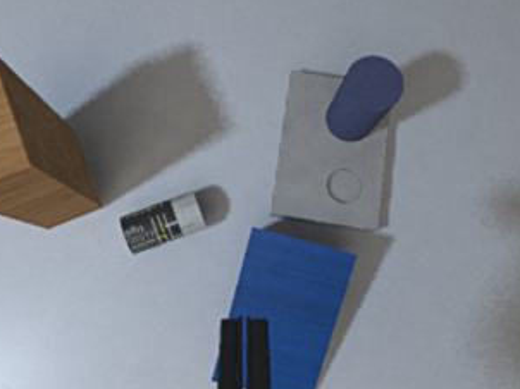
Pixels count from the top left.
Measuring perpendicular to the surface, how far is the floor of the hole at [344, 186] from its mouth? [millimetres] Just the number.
4
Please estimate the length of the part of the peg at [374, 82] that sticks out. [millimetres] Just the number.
62
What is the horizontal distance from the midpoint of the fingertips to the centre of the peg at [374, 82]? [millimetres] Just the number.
146
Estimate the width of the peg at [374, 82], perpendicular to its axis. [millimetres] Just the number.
34
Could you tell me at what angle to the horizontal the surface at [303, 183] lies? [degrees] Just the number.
0
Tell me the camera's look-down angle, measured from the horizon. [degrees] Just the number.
79
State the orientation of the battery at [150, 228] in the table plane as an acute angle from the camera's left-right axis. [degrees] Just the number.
21
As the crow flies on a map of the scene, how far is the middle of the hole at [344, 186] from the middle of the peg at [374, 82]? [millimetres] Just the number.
48
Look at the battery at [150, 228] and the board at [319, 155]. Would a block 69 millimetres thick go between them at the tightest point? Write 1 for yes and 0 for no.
0
